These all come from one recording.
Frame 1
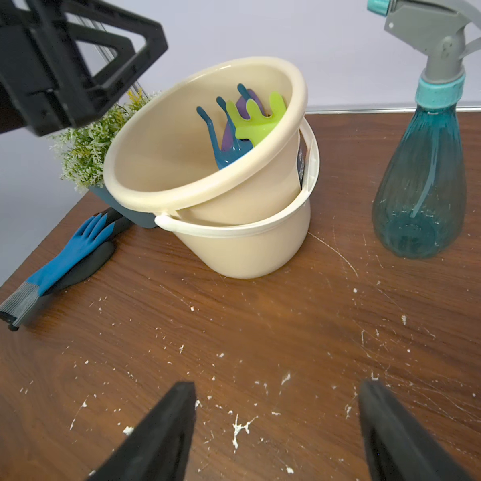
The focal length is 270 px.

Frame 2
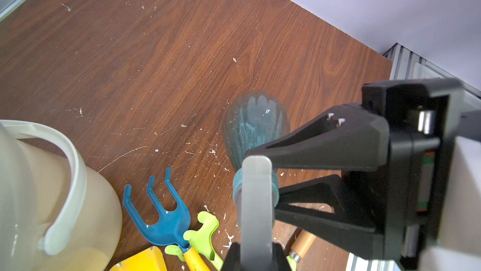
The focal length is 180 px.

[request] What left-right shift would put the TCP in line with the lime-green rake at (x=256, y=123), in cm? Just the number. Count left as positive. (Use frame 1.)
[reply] 1.2
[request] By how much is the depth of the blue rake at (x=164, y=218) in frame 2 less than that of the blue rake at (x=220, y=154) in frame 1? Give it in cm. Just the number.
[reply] 9.5
